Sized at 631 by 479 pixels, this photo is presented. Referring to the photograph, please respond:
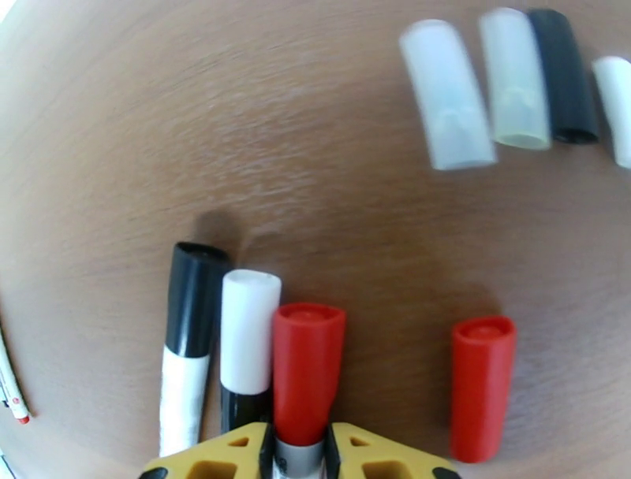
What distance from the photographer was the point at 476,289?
77 mm

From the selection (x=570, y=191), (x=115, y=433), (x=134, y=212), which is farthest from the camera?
(x=115, y=433)

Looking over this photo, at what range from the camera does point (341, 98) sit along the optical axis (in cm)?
7.9

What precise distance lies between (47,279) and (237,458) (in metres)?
0.14

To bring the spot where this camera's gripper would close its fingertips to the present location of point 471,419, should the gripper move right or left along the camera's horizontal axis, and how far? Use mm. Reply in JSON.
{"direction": "right", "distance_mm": 39}

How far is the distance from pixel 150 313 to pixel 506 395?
0.379ft

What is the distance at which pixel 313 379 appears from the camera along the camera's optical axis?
7.5 cm

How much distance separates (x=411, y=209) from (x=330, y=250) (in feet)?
0.08

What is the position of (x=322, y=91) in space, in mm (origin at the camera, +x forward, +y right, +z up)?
(80, 4, 46)

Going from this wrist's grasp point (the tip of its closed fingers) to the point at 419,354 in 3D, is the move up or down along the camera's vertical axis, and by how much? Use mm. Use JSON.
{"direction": "up", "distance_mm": 25}

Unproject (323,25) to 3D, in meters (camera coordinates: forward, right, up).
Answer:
(0.076, 0.005, 0.069)

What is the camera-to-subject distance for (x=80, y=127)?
10.9 centimetres

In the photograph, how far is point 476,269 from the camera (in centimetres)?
7.6

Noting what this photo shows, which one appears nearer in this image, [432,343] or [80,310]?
[432,343]

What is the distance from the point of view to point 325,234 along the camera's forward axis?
0.09 m

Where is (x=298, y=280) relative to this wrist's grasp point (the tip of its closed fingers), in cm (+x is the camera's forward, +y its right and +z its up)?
(0.1, -0.5, 4.5)

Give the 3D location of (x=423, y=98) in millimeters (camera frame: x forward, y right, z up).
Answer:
(66, 27, 39)

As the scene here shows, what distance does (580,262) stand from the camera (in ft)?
0.22

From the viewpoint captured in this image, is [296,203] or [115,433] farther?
[115,433]

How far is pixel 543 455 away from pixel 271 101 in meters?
0.14

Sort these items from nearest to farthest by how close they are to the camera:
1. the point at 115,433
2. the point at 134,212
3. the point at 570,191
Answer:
the point at 570,191 → the point at 134,212 → the point at 115,433

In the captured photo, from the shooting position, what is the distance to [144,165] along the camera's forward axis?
0.10 metres

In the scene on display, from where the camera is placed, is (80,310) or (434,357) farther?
(80,310)

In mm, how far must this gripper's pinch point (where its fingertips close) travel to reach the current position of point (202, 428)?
49

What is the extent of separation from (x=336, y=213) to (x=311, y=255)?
0.01 metres

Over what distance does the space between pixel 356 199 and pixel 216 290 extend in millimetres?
45

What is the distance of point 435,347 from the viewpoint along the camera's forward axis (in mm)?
82
